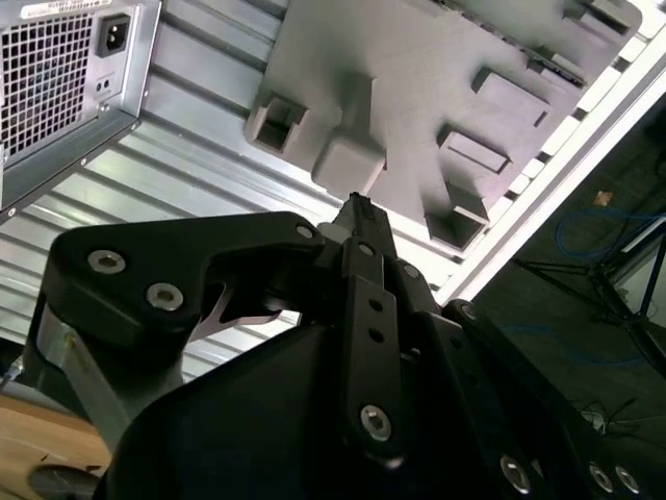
Input: Please tell me the depth of the spot at pixel (534, 249) as seen from the camera. I need it in inches. Round it.
Output: 52
Input: Depth reading at the spot at pixel (614, 323) (inches)? Round it.
Output: 59
Input: Which is farther out, the spot at pixel (628, 405) or the spot at pixel (62, 202)?
Output: spot at pixel (628, 405)
